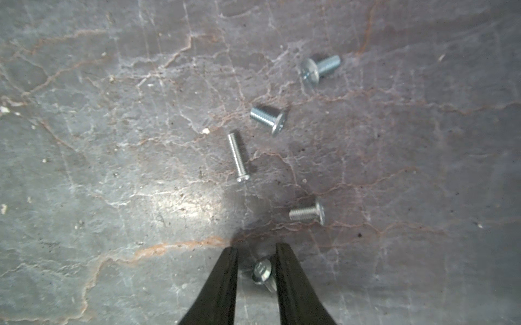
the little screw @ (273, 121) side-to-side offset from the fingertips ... Right 0.3 inches.
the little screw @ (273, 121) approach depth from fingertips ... 0.7 inches.
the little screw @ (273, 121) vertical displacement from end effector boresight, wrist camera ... Up 2.5 inches.
